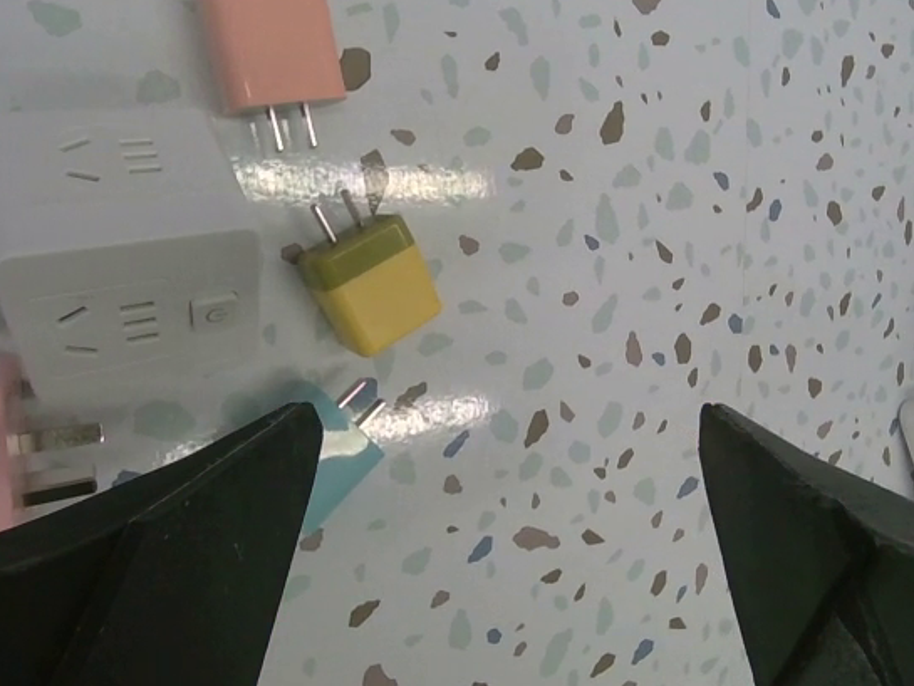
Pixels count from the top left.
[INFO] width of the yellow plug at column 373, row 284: 0.04 metres
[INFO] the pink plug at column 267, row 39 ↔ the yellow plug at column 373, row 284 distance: 0.09 metres
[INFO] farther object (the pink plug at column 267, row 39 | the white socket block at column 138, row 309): the pink plug
